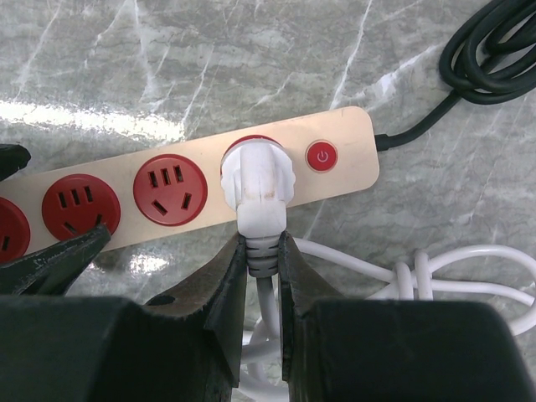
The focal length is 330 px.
If the beige power strip were picked up and set down at the white plug, it would have traveled across the image to the left.
Shifting the red power button @ (321, 152) onto where the beige power strip @ (345, 129) is means going, along the camera's axes, 1.3 centimeters to the right, 1.3 centimeters up and 0.1 centimeters forward.
